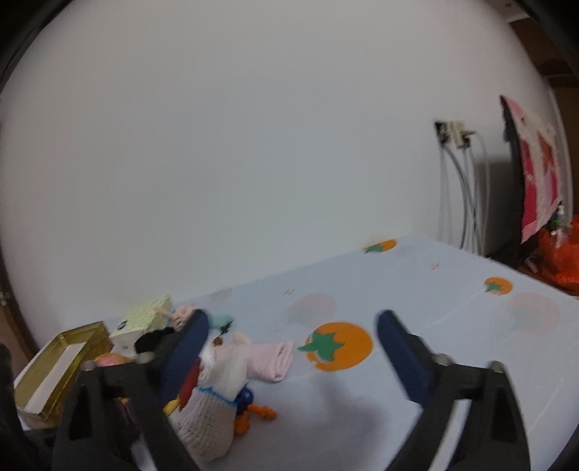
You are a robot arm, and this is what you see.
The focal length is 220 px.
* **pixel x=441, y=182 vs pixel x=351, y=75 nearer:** pixel x=351, y=75
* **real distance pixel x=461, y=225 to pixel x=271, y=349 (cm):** 70.9
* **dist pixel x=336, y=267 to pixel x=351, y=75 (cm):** 47.0
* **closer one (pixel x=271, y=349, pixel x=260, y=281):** pixel x=271, y=349
